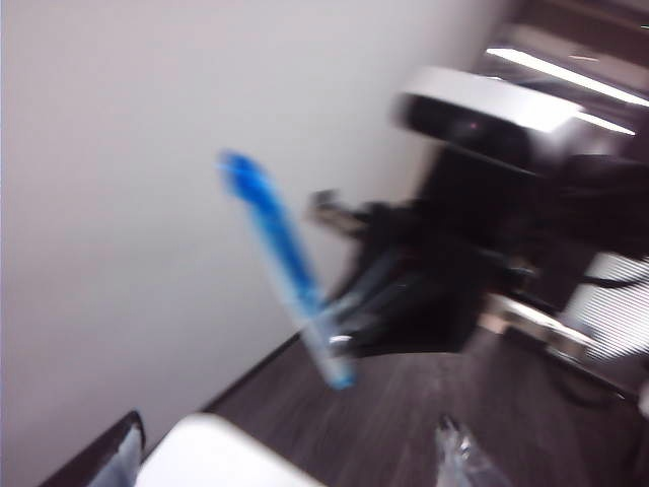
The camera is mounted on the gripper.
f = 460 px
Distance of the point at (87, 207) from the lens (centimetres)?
70.0 centimetres
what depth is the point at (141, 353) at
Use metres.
1.007 metres
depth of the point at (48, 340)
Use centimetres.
75.1 centimetres
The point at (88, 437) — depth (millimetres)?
993 millimetres
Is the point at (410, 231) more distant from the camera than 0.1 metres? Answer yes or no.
yes
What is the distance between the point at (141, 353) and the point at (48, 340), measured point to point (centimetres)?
27.2 centimetres
